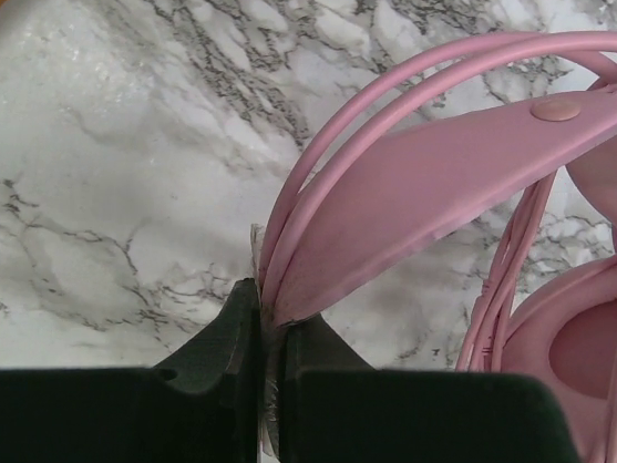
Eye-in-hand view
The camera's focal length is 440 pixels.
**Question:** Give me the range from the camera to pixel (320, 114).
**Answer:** I'd estimate 0.225 m.

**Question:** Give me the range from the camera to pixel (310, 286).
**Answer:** I'd estimate 0.105 m.

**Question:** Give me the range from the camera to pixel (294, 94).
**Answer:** I'd estimate 0.216 m.

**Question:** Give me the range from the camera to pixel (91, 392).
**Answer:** I'd estimate 0.032 m.

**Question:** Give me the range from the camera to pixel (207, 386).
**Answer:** I'd estimate 0.062 m.

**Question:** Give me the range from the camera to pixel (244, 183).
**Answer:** I'd estimate 0.216 m.

